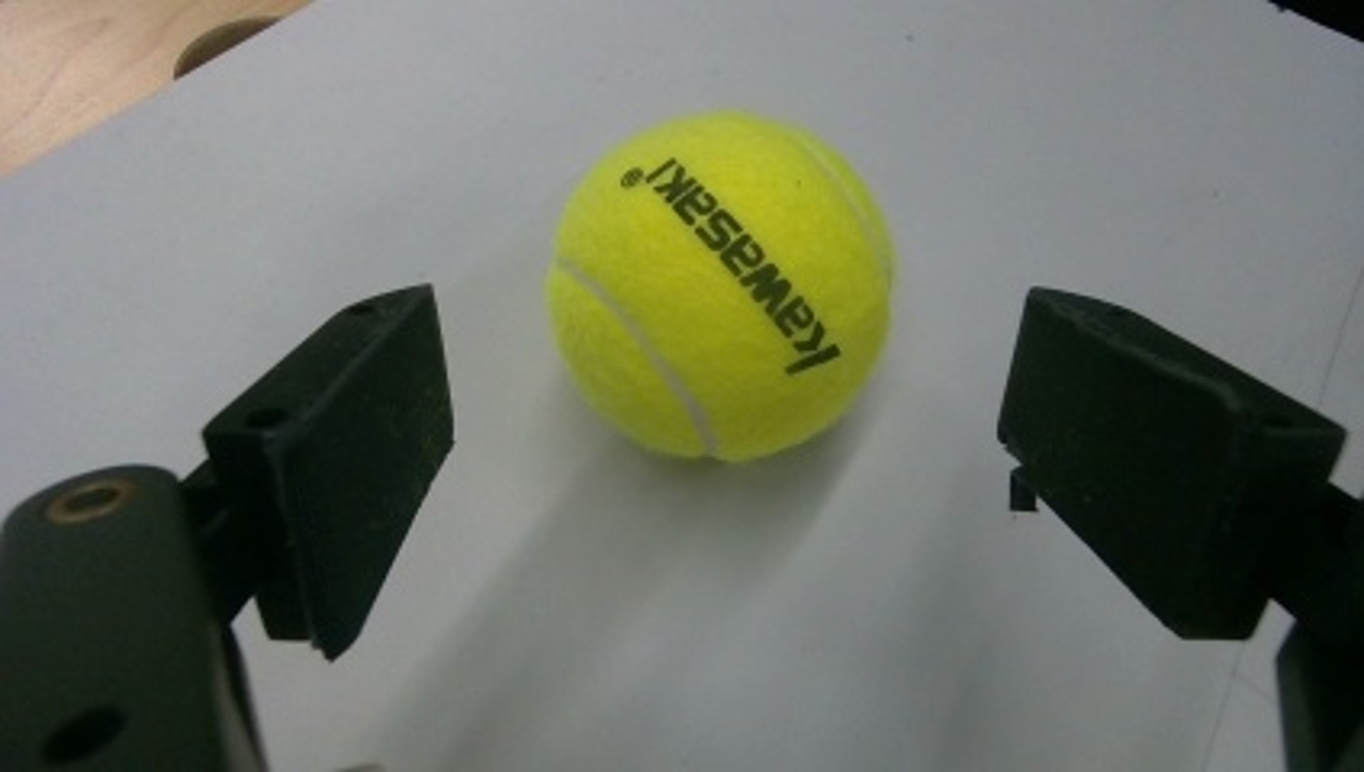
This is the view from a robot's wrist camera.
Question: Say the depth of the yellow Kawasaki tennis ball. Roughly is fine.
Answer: around 11 centimetres

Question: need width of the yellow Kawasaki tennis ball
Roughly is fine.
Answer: around 6 centimetres

